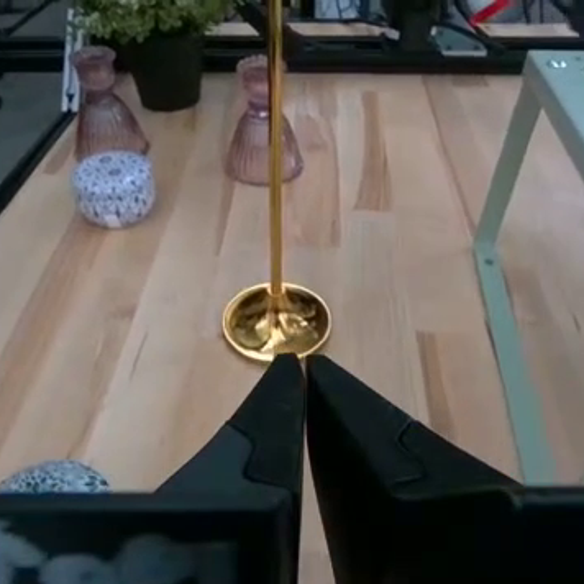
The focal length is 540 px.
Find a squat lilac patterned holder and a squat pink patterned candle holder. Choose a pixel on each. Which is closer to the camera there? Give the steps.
Squat lilac patterned holder: at (112, 179), depth ≈ 39.2 cm
Squat pink patterned candle holder: at (248, 153), depth ≈ 44.9 cm
Compare the depths: 39.2 < 44.9
Closer to the camera: squat lilac patterned holder
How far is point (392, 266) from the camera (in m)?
0.373
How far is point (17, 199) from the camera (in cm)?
44.9
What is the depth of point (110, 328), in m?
0.337
